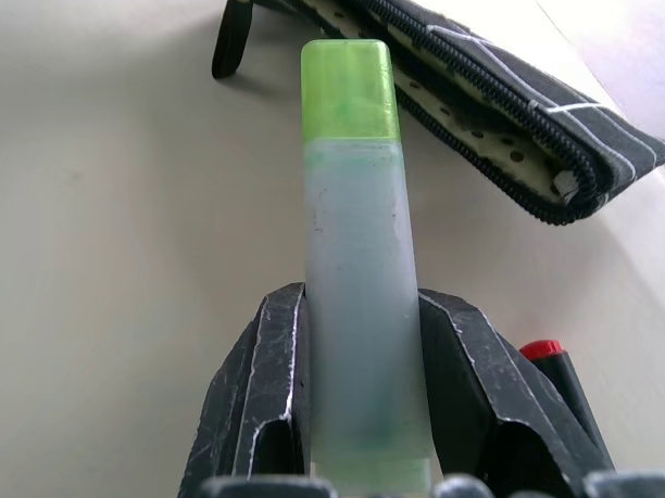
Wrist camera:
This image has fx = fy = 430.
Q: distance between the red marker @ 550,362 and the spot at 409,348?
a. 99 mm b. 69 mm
b. 69 mm
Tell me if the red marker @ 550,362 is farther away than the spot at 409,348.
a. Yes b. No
a. Yes
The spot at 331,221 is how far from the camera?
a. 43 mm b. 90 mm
b. 90 mm
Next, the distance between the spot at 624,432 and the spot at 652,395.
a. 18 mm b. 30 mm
a. 18 mm
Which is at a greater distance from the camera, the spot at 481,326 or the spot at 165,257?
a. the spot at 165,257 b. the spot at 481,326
a. the spot at 165,257
